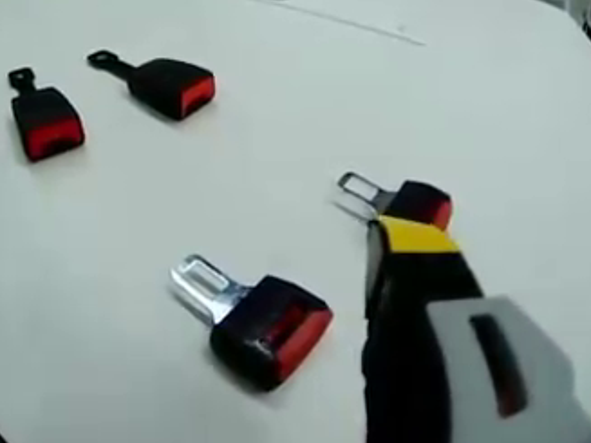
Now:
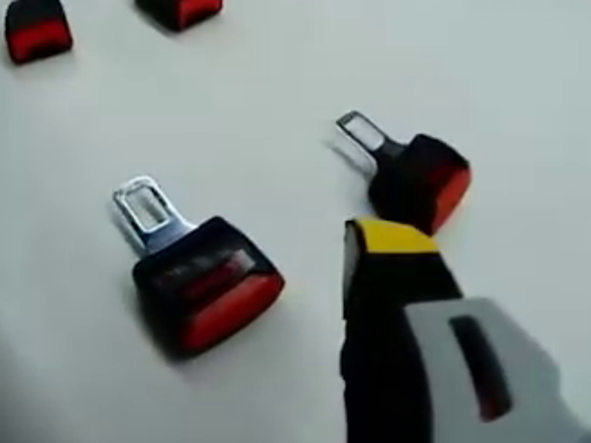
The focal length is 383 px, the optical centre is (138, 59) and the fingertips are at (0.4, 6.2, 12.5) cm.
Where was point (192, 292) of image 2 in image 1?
[269, 336]
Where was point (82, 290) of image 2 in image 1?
[161, 359]
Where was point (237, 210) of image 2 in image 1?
[276, 267]
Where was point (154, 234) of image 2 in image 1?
[217, 300]
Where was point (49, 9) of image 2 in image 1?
[59, 107]
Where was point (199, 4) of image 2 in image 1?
[197, 94]
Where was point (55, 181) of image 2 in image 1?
[106, 270]
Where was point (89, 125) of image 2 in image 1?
[122, 215]
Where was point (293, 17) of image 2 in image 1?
[276, 94]
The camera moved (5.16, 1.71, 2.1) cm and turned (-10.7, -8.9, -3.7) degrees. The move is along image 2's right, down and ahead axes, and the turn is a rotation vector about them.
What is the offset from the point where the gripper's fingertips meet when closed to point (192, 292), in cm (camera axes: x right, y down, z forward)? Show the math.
In image 1: (269, 336)
Lens distortion: too large to triangulate
Depth ~ 11.6 cm
Right of the camera ~ 1.9 cm
Down from the camera ~ 8.2 cm
From the fingertips = (right, down, depth) - fingertips = (1.9, 8.2, 11.6) - (0.4, 6.2, 12.5) = (1.5, 2.0, -0.9) cm
Would closing now pinch that exact spot? no
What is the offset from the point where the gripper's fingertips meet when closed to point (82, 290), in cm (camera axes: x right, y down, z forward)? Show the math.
In image 1: (161, 359)
Lens distortion: noticeable, but triangulation still works here
Corrected for the turn = (161, 359) rotated by (10.7, 8.9, 3.7) degrees = (200, 264)
Parallax in x = 200 - 82 = 118 px
Pixels from centre = 200 - 138 = 62 px
Depth = (focal length * move right - pixels from centre * move ahead) / parallax = (383 * 5.16 - 62 * 2.1) / 118 = (1976.28 - 130.2) / 118 = 1846.08 / 118 = 15.6 cm
Right of the camera ~ -2.7 cm
Down from the camera ~ 10.9 cm
From the fingertips = (right, down, depth) - fingertips = (-2.7, 10.9, 15.6) - (0.4, 6.2, 12.5) = (-3.1, 4.7, 3.1) cm
Would closing now pinch that exact spot? no
